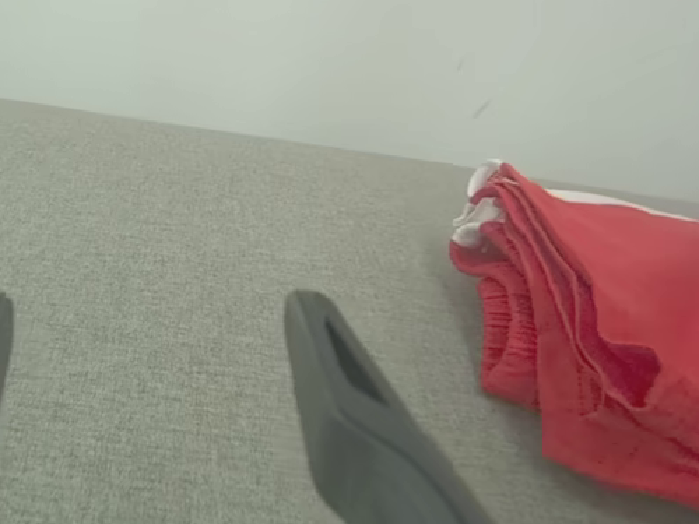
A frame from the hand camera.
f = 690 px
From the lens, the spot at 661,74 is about 0.726 m away.
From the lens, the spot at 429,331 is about 0.308 m away.
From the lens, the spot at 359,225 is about 0.379 m away.
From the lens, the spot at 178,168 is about 0.390 m away.
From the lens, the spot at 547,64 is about 0.699 m away.
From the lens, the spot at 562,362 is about 0.267 m away.
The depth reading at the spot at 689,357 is 0.277 m.
